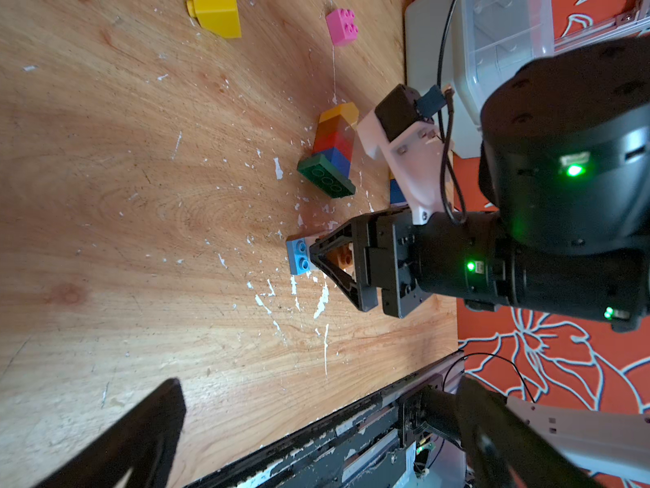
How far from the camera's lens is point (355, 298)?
22.5cm

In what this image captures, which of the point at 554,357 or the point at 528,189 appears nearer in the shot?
the point at 528,189

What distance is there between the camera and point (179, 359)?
7.19 inches

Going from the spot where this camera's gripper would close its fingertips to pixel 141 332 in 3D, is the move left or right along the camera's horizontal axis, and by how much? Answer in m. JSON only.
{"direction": "left", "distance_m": 0.110}

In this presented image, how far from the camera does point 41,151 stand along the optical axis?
0.438ft

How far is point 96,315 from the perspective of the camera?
5.86 inches

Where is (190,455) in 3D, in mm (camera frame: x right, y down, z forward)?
(-92, 134, 186)

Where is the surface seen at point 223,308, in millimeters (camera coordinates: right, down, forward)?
(-78, 46, 209)

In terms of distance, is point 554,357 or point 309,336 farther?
point 554,357

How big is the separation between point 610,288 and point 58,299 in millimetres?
282

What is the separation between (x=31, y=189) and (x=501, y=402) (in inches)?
8.41

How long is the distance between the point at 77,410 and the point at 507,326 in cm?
80.6

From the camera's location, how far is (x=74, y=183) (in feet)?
0.47

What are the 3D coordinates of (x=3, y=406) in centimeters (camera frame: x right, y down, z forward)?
(-14.7, 7.0, 12.2)

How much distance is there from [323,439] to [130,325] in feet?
0.77

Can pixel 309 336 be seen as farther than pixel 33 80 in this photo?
Yes

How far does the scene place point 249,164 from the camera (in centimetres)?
23.2

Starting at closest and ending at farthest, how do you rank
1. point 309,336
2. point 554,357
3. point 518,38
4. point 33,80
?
point 33,80 < point 309,336 < point 518,38 < point 554,357

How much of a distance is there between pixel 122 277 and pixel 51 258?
3.2 cm

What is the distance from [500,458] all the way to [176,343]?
0.18 m

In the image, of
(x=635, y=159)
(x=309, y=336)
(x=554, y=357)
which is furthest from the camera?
(x=554, y=357)

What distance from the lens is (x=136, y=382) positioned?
0.16 metres

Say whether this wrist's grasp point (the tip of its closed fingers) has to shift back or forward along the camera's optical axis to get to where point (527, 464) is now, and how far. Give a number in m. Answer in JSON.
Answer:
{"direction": "back", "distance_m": 0.033}

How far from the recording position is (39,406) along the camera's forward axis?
0.430 feet

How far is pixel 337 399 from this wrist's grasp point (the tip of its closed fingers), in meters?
0.25

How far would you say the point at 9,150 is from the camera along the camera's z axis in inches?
4.92

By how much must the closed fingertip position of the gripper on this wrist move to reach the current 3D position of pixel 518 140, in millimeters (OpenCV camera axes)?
(82, -88, 17)
